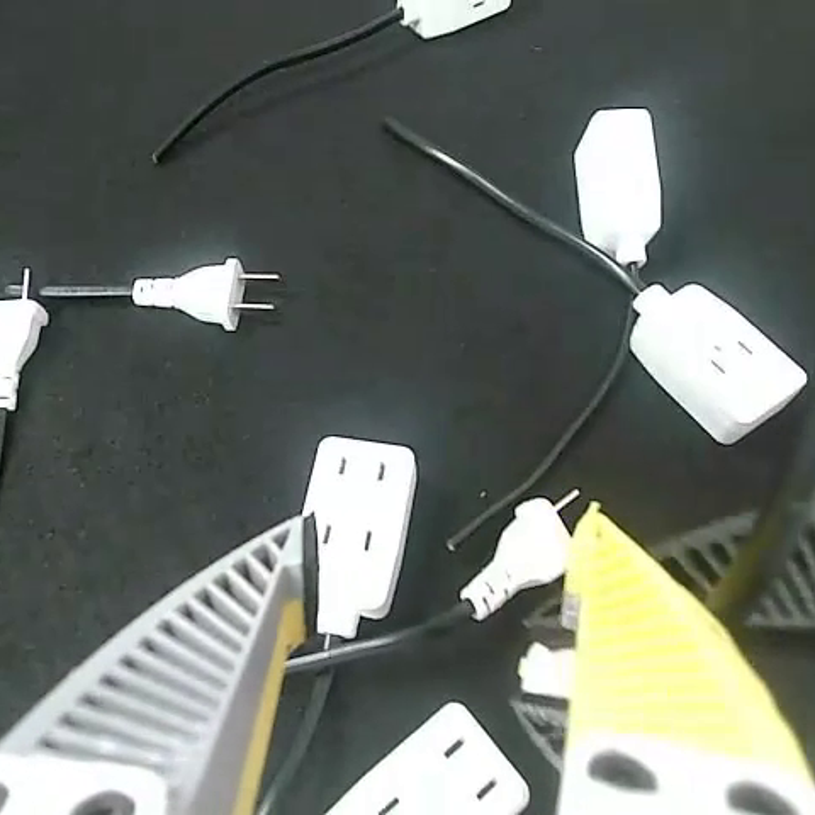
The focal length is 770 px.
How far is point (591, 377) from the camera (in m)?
0.265
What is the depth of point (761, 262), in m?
0.287
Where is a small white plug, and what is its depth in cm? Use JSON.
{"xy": [515, 561], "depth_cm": 22.1}
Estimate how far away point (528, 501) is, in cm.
23.5
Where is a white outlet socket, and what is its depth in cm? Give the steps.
Position in the image: (360, 525)
Endpoints: (336, 636), (368, 441)
Span in pixels = sqrt((368 - 336)^2 + (636 - 441)^2) = 198 px
True span ≈ 5.6 cm
Depth = focal length * true span / span in pixels = 770 * 5.6 / 198 = 21.8 cm
